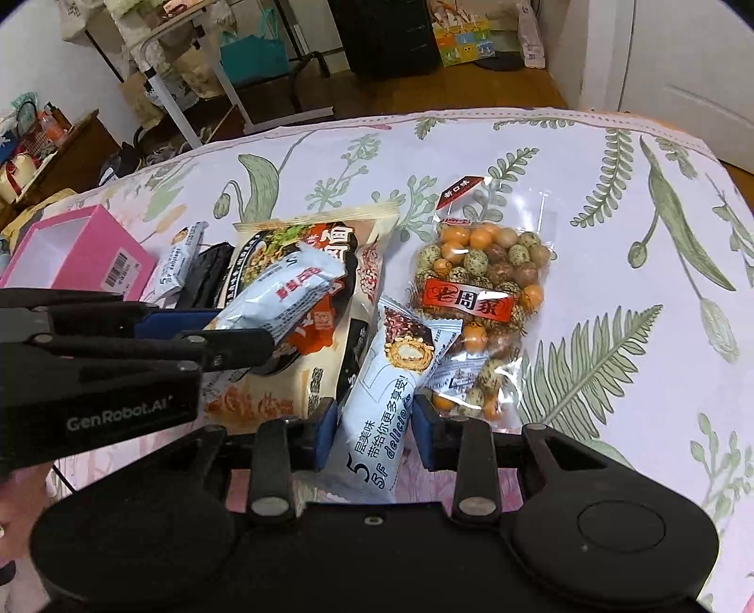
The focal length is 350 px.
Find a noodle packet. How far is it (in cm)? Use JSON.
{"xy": [302, 255], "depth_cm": 17.8}
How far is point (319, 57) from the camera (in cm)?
127.7
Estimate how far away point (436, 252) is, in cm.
23.3
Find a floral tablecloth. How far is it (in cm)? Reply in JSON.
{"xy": [636, 264], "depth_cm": 21.1}
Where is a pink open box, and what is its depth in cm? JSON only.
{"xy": [78, 255], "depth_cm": 25.1}
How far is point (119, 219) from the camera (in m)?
0.439
